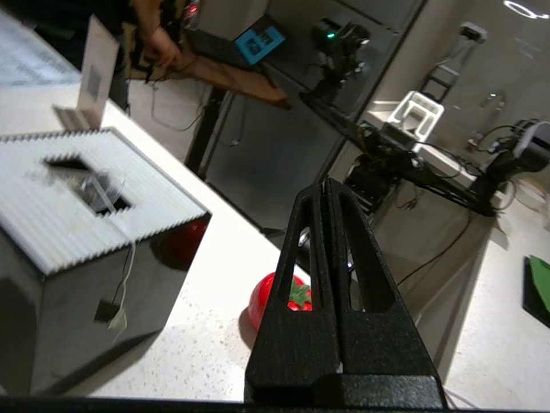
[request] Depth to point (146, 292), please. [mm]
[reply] 295 mm
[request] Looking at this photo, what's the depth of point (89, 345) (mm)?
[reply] 278 mm
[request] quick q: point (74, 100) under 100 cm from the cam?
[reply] yes
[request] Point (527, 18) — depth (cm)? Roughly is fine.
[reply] 150 cm
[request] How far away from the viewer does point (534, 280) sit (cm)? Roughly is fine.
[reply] 78 cm
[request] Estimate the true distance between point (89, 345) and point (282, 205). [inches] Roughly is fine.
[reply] 57 in
